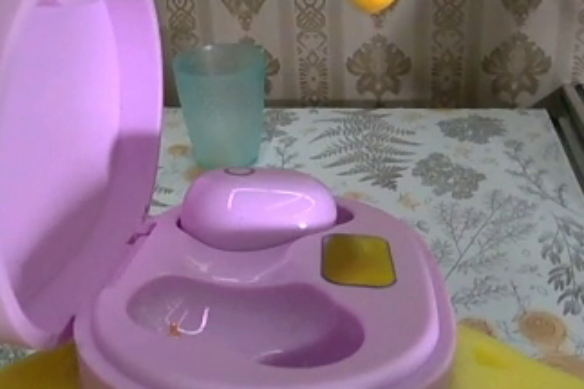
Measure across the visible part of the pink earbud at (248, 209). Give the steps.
Actual size ≈ 2.1 cm
Edge pixels: (181, 209), (337, 209)
Apparent size = 337 - 181 = 156 px
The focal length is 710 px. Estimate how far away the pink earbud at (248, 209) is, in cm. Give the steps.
Distance = focal length · actual size / apparent size = 710 · 2.1 / 156 = 9.6 cm
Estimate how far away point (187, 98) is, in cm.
58.8
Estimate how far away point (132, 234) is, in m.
0.094
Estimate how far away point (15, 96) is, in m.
0.076
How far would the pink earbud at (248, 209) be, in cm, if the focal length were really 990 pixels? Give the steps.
Distance = focal length · actual size / apparent size = 990 · 2.1 / 156 = 13.3 cm
